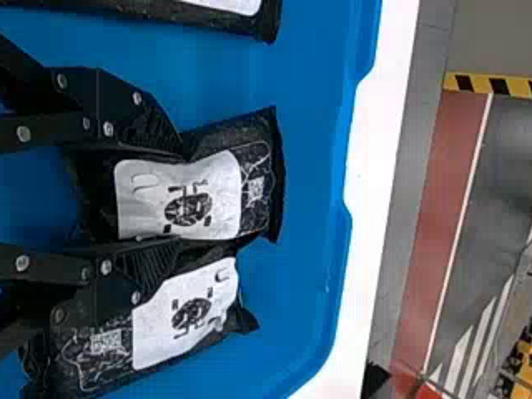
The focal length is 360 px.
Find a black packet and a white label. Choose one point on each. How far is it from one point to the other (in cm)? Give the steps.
Black packet: pixel (201, 195), depth ≈ 19.5 cm
White label: pixel (175, 320), depth ≈ 20.5 cm
Gap across the image ≈ 7.4 cm
Depth gap = 20.5 − 19.5 = 1.0 cm
Straight-line distance = √(gap across the image² + depth gap²) = √(7.4² + 1.0²) = 7.5 cm
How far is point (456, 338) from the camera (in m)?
4.308
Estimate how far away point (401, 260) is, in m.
2.392
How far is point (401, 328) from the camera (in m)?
2.890
